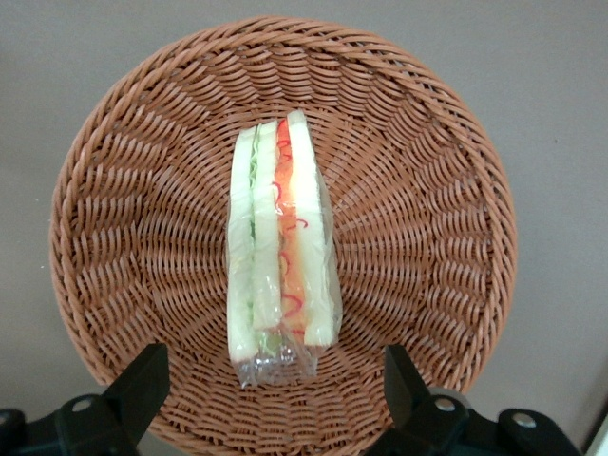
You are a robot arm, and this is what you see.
I want the one farther from the camera, the point at <252, 34> or the point at <30, 274>. Format: JSON Answer: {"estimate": "point at <30, 274>"}
What's the camera's distance to the point at <422, 342>, in cm? Round it. Format: JSON Answer: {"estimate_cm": 27}
Is the point at <433, 270> more than 10 cm from where the picture was taken? Format: JSON Answer: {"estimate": true}
Estimate how far from the lens the point at <233, 377> is. Use cm. Round it. Format: JSON Answer: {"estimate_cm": 29}
what depth is the point at <41, 442> at
Use cm. Round it. Format: JSON Answer: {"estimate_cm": 10}
Tell me how far it is between the point at <175, 165> and the point at <422, 342>. Use cm. Round it. Format: JSON Answer: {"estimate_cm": 22}
What's the camera's distance to the point at <175, 165>, in cm? Round it. Format: JSON Answer: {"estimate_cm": 26}
Q: distance between the point at <433, 270> and the point at <41, 442>, in cm? Round it. Format: JSON Answer: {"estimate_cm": 24}
